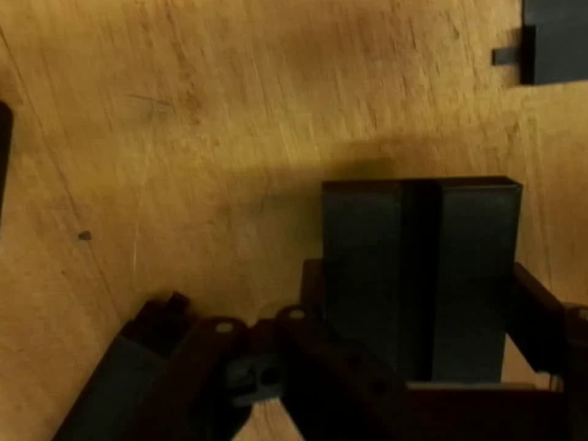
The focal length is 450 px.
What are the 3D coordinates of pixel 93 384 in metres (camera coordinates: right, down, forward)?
(-0.091, 0.075, 0.213)

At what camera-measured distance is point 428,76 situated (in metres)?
0.20

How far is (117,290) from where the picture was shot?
23.9 cm

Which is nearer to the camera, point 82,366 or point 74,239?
point 74,239

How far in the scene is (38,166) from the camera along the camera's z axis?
22.2 cm

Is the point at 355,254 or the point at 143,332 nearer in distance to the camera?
the point at 355,254

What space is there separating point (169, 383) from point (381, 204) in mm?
89

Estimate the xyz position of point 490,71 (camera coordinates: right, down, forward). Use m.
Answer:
(0.089, -0.067, 0.197)

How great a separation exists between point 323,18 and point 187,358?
0.506 ft

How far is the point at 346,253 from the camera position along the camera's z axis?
15.7 cm

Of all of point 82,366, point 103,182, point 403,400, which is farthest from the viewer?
point 82,366

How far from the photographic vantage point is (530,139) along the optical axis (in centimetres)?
20.5

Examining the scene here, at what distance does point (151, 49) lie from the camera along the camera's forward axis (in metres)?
0.20

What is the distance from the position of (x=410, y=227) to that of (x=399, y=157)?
6.0 cm

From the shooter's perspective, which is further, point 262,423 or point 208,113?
point 262,423

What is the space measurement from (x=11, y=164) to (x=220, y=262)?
10.6 cm

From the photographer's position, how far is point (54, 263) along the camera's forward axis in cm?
23.6

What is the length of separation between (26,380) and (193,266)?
0.12 metres

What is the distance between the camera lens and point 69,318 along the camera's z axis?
24.6cm

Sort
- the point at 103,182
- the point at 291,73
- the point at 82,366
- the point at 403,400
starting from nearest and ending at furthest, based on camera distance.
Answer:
1. the point at 403,400
2. the point at 291,73
3. the point at 103,182
4. the point at 82,366

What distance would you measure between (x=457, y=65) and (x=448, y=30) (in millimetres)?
15

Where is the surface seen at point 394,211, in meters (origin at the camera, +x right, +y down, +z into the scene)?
(0.034, -0.003, 0.151)

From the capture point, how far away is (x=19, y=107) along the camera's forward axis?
0.21 metres
